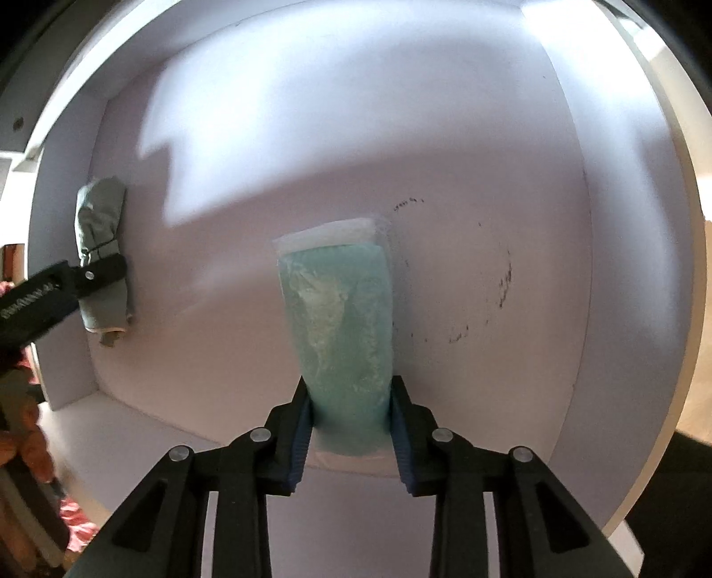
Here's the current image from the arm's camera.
For my depth test, please say which of point (374,144) and point (129,263) is the farther object. point (129,263)
Please determine how far apart point (129,263) and point (531,215) are. [cm] Number only. 23.9
what is distance of point (264,246) to the camera
[cm] Number only. 12.2
